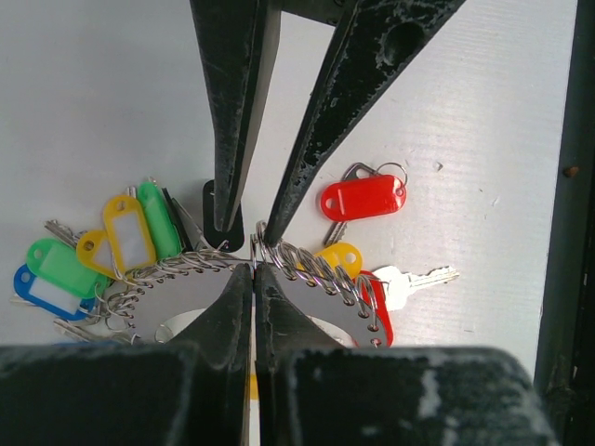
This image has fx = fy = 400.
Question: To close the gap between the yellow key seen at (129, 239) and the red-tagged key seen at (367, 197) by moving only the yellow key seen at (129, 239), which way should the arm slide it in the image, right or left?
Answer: Right.

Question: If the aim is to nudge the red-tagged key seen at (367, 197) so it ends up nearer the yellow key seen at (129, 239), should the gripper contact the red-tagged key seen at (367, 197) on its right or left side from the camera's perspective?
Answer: Right.

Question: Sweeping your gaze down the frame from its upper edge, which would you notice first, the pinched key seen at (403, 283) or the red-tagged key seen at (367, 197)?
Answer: The red-tagged key.

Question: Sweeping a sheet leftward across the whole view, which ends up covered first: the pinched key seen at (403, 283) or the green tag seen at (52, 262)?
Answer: The pinched key.

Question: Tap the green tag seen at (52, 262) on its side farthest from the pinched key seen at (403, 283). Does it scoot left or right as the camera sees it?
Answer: Right.

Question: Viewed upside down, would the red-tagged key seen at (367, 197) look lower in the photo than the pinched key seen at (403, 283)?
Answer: Yes.

